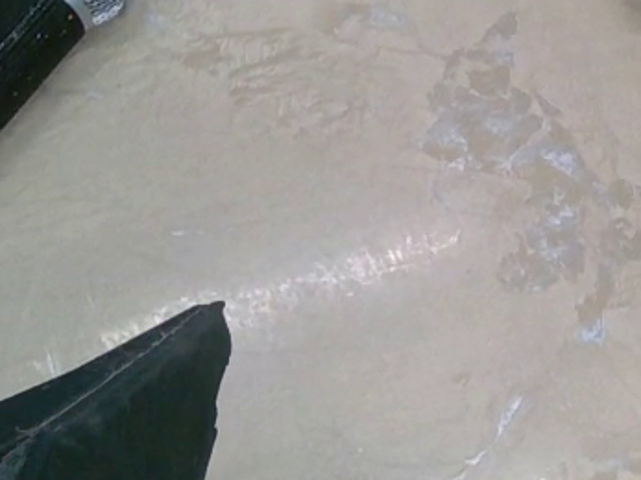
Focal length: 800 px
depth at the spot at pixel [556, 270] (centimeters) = 43.3
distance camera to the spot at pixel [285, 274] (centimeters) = 39.2
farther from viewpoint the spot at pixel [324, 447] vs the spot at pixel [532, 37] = spot at pixel [532, 37]
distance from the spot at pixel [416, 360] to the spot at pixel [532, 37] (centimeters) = 21.3
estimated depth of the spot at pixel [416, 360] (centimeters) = 39.9
